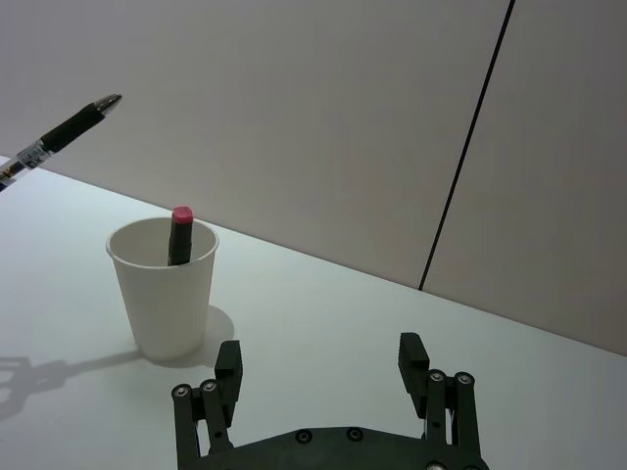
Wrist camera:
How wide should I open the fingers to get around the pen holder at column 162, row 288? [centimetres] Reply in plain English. To fit around the pen holder at column 162, row 288, the fingers should spread 7.5 centimetres.
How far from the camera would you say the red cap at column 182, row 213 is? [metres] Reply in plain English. The red cap at column 182, row 213 has a depth from the camera of 0.270 metres.
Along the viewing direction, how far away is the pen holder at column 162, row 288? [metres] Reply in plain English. The pen holder at column 162, row 288 is at a depth of 0.298 metres.
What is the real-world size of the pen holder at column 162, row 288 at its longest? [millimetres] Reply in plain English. Tip to tip, the pen holder at column 162, row 288 measures about 128 millimetres.
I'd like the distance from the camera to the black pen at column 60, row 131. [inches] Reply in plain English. The distance from the camera to the black pen at column 60, row 131 is 9.5 inches.
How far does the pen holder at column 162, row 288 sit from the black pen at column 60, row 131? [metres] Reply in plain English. Between the black pen at column 60, row 131 and the pen holder at column 162, row 288, the distance is 0.128 metres.
